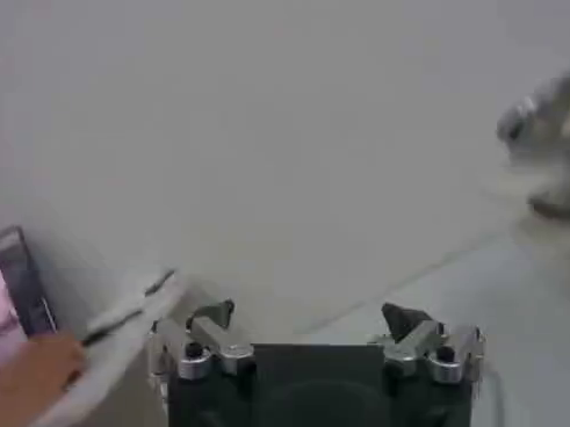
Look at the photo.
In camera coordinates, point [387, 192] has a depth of 0.672m.
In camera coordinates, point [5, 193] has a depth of 0.749m.
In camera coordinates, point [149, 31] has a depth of 0.660m.
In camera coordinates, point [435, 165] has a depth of 0.653m.
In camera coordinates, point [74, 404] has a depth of 0.399m.
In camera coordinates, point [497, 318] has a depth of 0.484m.
